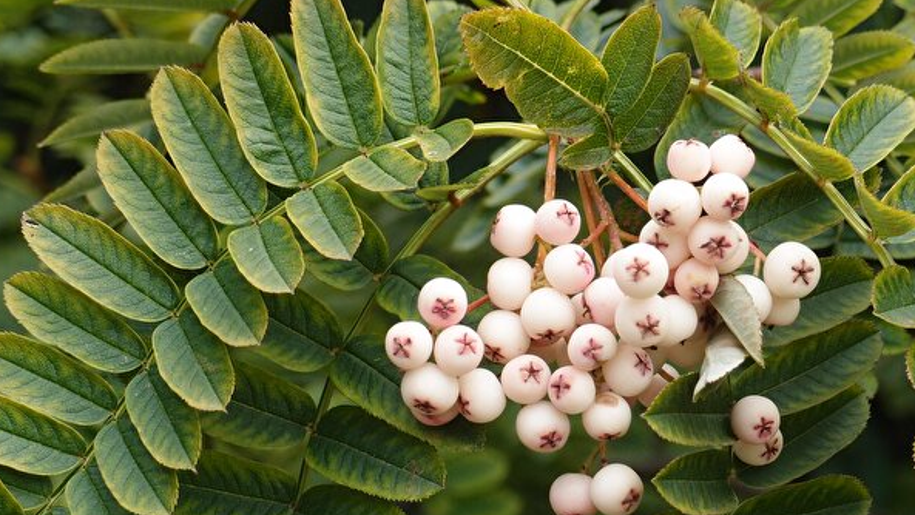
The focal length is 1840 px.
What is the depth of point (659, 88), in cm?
28.2
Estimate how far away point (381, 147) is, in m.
0.289
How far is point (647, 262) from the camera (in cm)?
26.7
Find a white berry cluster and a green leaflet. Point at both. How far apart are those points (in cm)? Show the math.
White berry cluster: at (602, 321), depth ≈ 28.1 cm
Green leaflet: at (335, 70), depth ≈ 29.1 cm
Gap across the image ≈ 5.8 cm
Depth gap = 29.1 - 28.1 = 1.0 cm
Total distance = √(gap across the image² + depth gap²) = √(5.8² + 1.0²) = 5.9 cm
